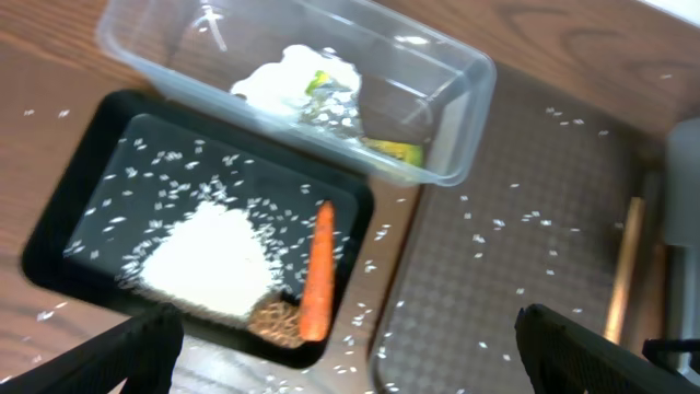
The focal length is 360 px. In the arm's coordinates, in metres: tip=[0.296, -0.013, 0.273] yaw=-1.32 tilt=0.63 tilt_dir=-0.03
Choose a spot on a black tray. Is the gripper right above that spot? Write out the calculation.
Black tray: pixel (135, 116)
Spot straight below the gripper: (298, 267)
Offset right in the picture ≈ -0.167 m
Offset up in the picture ≈ 0.148 m
Picture right, in the arm's axes = (cos(yaw), sin(yaw)) = (cos(-1.32), sin(-1.32)) = (0.248, -0.969)
Picture up, in the arm's axes = (-sin(yaw), cos(yaw)) = (0.969, 0.248)
Move = offset right * picture right + offset up * picture up = -0.167 * (0.248, -0.969) + 0.148 * (0.969, 0.248) = (0.102, 0.199) m
Goal = tip + move = (0.296, -0.013) + (0.102, 0.199) = (0.398, 0.186) m
Length of the move = sqrt(0.102^2 + 0.199^2) = 0.224 m
Lined up (within 0.02 m)? 0.224 >= 0.02, so no
